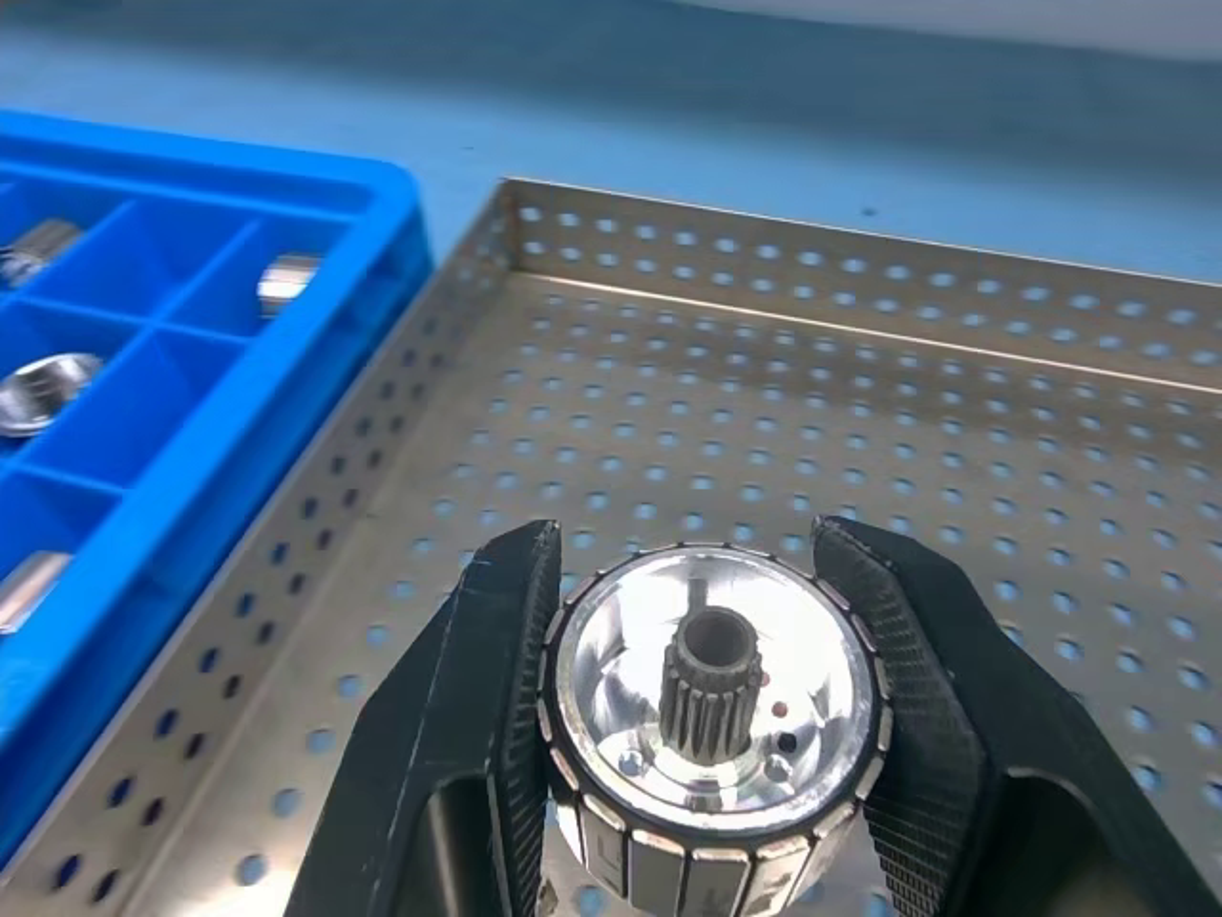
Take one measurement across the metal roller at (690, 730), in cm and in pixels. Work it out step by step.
True span ≈ 3.4 cm
Endpoints: (541, 730), (888, 730)
Span in pixels = 888 - 541 = 347 px
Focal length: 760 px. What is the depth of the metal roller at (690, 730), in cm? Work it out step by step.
Depth = focal length * true span / span in pixels = 760 * 3.4 / 347 = 7.4 cm
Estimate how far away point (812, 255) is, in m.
0.286
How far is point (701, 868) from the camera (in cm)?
6.8
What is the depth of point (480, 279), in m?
0.291
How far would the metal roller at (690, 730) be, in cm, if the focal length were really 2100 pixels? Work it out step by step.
Depth = focal length * true span / span in pixels = 2100 * 3.4 / 347 = 20.6 cm
